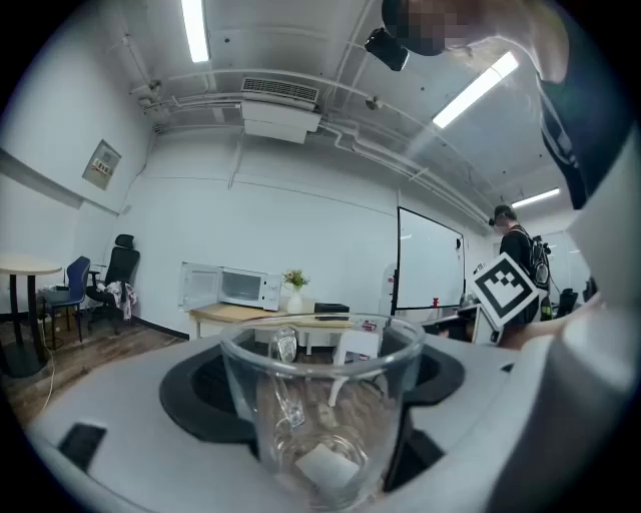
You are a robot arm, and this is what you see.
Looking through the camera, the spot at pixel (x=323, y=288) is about 1955 mm away.
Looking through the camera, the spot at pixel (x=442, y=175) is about 2353 mm away.
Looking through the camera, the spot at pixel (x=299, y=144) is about 2135 mm away.
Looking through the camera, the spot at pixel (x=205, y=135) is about 1753 mm away.
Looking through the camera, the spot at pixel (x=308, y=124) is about 1603 mm away.
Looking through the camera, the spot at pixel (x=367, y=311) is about 2066 mm away.
